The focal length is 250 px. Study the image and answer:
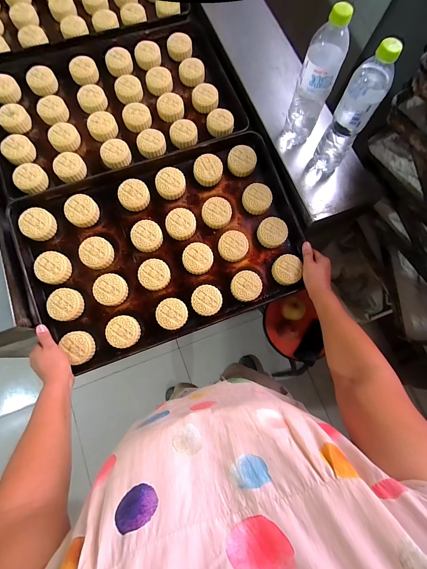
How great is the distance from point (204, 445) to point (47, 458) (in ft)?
0.784

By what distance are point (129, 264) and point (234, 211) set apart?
0.274 metres

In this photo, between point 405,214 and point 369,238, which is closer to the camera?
point 405,214

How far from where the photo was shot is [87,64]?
67.7cm

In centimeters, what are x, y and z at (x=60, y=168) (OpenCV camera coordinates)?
(-35.0, -26.6, 58.8)

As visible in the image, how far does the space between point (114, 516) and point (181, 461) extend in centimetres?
6.8

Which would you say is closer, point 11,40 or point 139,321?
point 139,321

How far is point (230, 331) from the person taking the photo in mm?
1378

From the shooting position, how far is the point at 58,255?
537 millimetres

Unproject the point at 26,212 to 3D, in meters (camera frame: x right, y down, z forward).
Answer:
(-0.401, -0.153, 0.547)

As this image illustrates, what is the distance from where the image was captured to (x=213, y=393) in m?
0.374

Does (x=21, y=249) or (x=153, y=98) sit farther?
(x=153, y=98)

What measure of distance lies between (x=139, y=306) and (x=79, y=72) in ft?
2.099

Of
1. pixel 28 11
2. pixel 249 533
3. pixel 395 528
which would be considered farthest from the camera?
pixel 28 11

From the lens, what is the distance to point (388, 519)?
0.533 feet

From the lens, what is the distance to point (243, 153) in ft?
1.951

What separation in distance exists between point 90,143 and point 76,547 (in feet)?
2.523

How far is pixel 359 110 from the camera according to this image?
17.26 inches

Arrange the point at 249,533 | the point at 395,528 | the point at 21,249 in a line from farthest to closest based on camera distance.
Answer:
the point at 21,249 > the point at 249,533 > the point at 395,528

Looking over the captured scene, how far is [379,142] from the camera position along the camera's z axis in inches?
26.07

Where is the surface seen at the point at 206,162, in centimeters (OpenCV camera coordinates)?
(-1.6, -28.0, 58.8)

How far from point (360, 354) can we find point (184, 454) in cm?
27.1

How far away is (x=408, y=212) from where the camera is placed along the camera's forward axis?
0.628 m
